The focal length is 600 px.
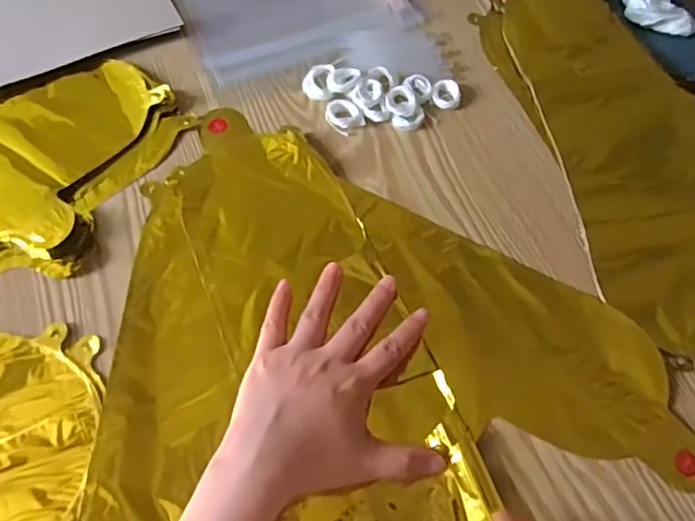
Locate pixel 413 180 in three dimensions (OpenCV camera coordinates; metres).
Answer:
(0.053, -0.066, 0.478)

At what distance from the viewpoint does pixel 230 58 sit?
0.529 metres

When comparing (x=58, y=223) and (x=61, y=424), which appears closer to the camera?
(x=61, y=424)

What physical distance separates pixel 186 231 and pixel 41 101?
185 millimetres

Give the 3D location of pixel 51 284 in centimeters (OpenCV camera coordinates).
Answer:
(-21.2, 1.5, 44.1)

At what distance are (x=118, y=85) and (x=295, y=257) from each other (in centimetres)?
22.3

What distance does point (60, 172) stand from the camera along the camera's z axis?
18.52 inches

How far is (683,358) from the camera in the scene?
42.4 centimetres

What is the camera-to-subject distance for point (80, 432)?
0.395 metres

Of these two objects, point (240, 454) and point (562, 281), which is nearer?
point (240, 454)

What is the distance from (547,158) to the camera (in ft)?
1.598

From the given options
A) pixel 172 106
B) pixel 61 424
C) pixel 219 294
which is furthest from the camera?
pixel 172 106

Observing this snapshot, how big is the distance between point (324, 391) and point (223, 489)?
77 mm

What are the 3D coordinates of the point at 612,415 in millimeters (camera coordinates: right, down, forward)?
(176, 100, 407)

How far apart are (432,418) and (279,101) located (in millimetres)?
287

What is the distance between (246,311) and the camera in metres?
0.433

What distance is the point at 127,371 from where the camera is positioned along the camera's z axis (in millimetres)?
411

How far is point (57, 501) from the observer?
381 mm

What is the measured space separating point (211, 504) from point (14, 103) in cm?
37.3

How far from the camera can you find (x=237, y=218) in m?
0.459

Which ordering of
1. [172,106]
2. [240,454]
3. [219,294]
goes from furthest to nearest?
[172,106], [219,294], [240,454]

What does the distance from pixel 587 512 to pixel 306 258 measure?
9.59 inches

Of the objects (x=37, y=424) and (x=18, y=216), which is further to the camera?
(x=18, y=216)
